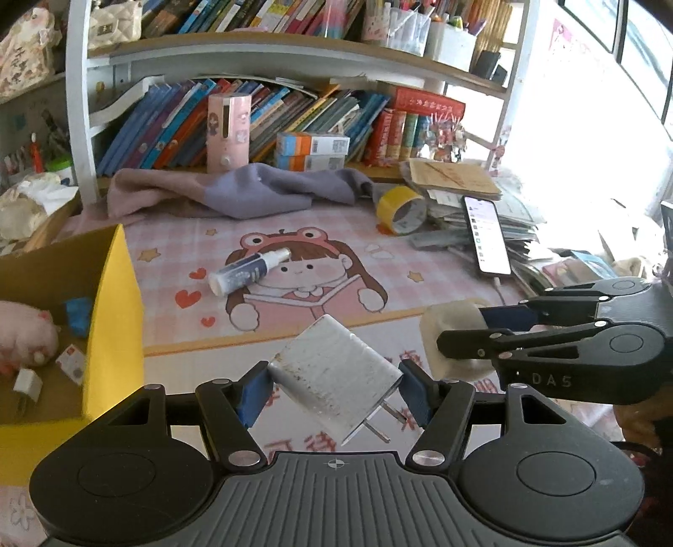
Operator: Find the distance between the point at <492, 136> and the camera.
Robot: 699mm.
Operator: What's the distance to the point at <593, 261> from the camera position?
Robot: 433mm.
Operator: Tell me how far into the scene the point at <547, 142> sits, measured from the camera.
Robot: 1012mm.
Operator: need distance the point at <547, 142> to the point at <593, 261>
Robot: 924mm.
